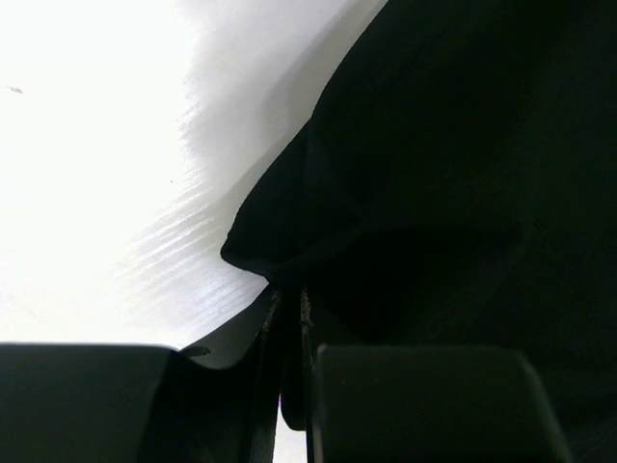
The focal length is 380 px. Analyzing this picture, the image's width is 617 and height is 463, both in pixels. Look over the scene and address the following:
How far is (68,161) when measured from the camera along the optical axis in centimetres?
12.6

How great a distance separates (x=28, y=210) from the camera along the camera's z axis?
131 millimetres

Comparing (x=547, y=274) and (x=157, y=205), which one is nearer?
(x=157, y=205)

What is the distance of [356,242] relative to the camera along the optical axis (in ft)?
0.504

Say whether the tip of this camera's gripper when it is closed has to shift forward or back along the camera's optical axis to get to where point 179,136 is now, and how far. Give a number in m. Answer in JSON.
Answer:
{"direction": "back", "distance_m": 0.021}

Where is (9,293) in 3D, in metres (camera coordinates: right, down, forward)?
(-0.114, 0.022, 0.142)

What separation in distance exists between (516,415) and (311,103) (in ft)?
0.387

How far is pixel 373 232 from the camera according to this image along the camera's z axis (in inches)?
6.06

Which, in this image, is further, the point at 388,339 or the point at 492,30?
the point at 388,339

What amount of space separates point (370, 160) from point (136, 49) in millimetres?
86

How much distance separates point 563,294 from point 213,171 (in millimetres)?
169

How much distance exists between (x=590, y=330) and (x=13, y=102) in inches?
10.11

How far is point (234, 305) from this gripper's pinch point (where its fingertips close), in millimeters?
30

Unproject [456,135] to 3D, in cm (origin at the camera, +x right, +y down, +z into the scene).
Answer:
(5.7, -3.8, 14.4)

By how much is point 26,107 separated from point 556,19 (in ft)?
0.591

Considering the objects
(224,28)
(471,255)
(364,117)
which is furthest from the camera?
(471,255)

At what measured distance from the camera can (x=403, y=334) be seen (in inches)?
6.79

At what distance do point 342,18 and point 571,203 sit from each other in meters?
0.125

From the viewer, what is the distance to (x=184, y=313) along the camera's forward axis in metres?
0.158

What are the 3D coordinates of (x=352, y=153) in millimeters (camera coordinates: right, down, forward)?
(16, -30, 141)

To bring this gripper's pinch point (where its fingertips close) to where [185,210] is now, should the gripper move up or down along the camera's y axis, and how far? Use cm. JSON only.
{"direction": "up", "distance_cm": 2.6}

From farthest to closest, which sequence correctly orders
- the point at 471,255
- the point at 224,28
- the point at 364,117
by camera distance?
the point at 471,255 > the point at 364,117 > the point at 224,28

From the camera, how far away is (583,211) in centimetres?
16.5

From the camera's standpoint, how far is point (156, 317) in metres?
0.157

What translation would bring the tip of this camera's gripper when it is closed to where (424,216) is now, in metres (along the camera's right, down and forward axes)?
(0.053, -0.024, 0.005)

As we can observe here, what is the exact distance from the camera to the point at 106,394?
0.031 metres
